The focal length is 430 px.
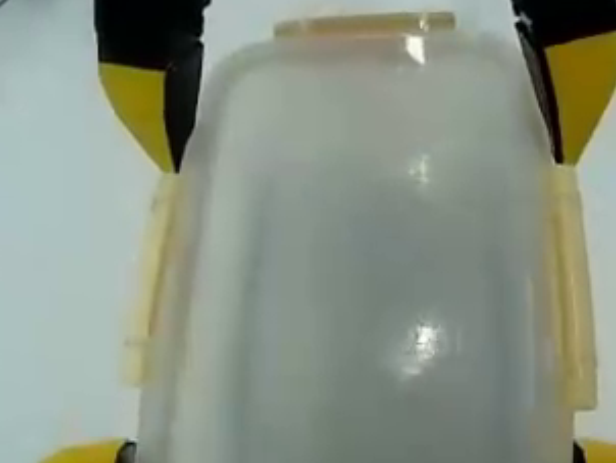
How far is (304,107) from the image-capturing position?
189 mm

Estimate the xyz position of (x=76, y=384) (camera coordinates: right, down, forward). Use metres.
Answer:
(-0.120, 0.075, 0.188)

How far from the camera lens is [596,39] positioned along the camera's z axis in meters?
0.074

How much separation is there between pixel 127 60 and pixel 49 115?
0.775 ft

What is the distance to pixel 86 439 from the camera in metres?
0.176

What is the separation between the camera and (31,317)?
0.211m

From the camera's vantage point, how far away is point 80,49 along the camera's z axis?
0.992 feet

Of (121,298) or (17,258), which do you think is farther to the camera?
(17,258)

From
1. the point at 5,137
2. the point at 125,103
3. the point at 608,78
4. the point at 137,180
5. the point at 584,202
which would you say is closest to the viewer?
the point at 608,78

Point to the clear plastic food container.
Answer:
[360, 343]

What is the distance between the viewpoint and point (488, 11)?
0.707ft

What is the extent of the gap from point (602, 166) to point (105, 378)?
0.256 metres

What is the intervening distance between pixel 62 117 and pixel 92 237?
0.386 ft

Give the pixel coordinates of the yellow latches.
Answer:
[570, 286]

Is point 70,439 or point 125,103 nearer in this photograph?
point 125,103

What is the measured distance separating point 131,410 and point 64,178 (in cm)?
15.2

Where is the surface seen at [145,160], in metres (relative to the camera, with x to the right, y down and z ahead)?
(-0.091, -0.040, 0.228)

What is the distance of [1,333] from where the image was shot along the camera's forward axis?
0.214 meters

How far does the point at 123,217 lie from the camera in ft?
0.712
